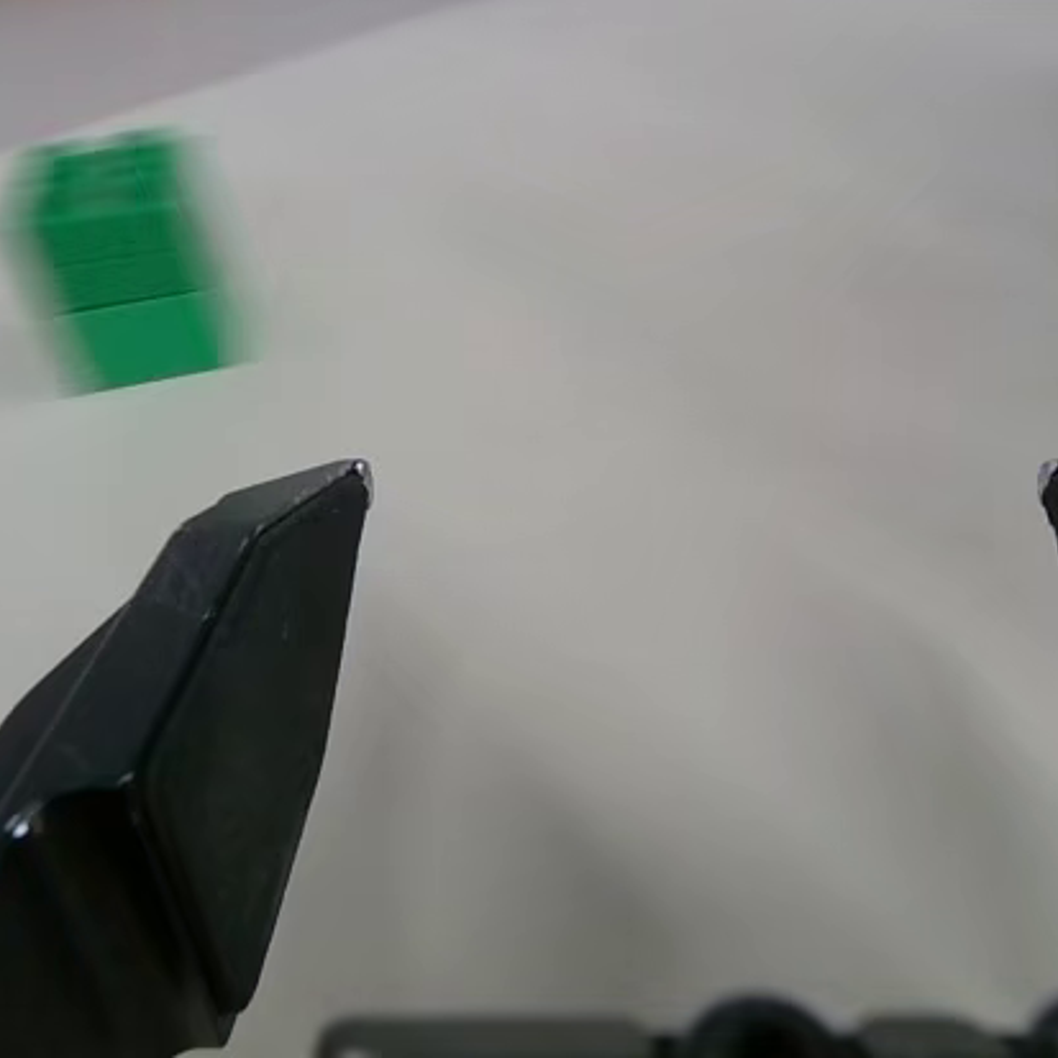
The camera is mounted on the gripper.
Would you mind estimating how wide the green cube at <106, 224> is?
Close to 3.2 cm.
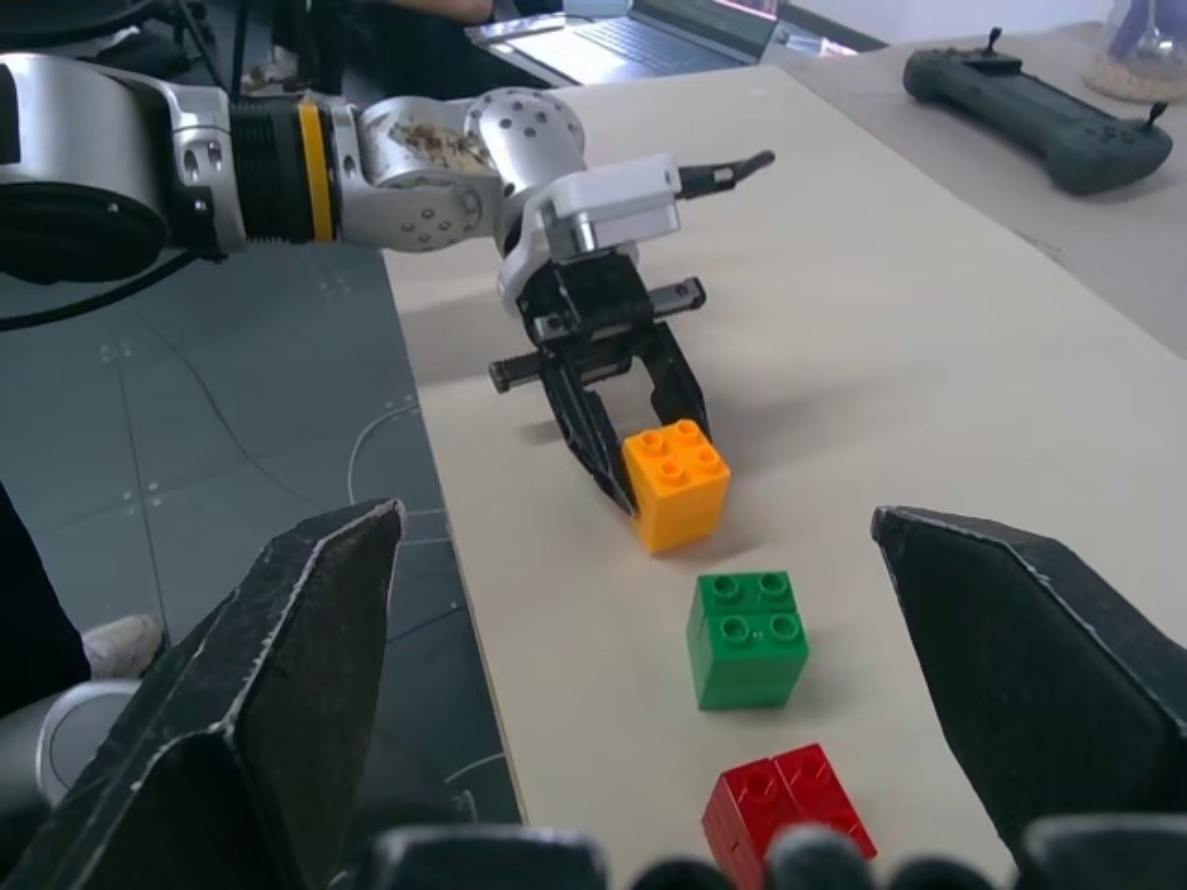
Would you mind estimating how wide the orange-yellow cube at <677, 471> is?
Close to 3.5 cm.
